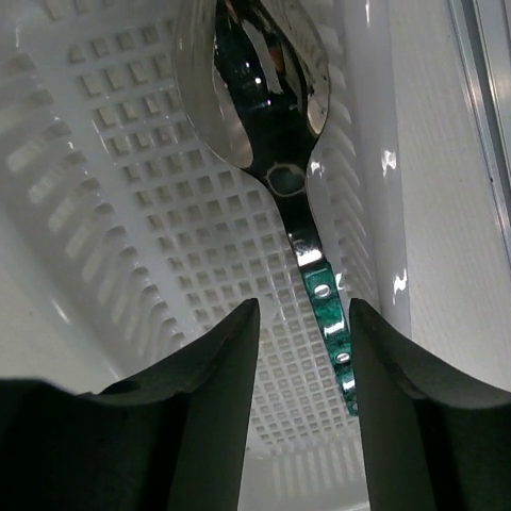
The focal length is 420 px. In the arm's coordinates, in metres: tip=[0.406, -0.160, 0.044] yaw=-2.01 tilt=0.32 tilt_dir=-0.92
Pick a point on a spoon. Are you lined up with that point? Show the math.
Spoon: at (249, 58)
Where the gripper would land: (297, 284)
Offset right in the picture ≈ -0.012 m
Offset up in the picture ≈ 0.082 m
Picture right, in the arm's axes = (cos(yaw), sin(yaw)) = (cos(-2.01), sin(-2.01)) = (-0.425, -0.905)
Picture up, in the arm's axes = (-sin(yaw), cos(yaw)) = (0.905, -0.425)
Move = offset right * picture right + offset up * picture up = -0.012 * (-0.425, -0.905) + 0.082 * (0.905, -0.425) = (0.079, -0.024) m
New position = tip + move = (0.406, -0.160) + (0.079, -0.024) = (0.485, -0.184) m
Length of the move = sqrt(0.079^2 + (-0.024)^2) = 0.083 m
Lined up (within 0.02 m)? 0.083 >= 0.02, so no
